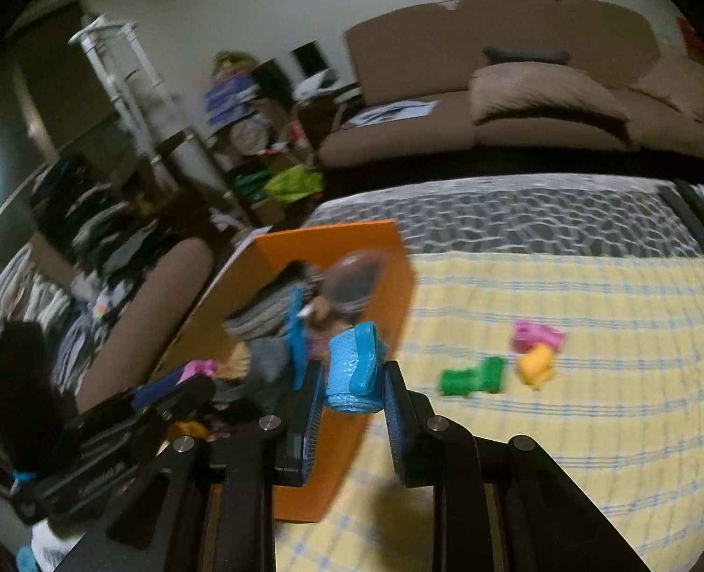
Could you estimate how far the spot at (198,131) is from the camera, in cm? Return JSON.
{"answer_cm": 146.1}
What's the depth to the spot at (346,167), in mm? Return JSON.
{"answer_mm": 1054}
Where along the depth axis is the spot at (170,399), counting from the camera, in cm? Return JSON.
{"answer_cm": 14.3}
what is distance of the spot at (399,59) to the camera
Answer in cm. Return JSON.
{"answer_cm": 110.4}
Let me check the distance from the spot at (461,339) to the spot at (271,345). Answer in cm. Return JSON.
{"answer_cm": 19.1}
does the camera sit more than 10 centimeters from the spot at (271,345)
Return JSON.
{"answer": true}
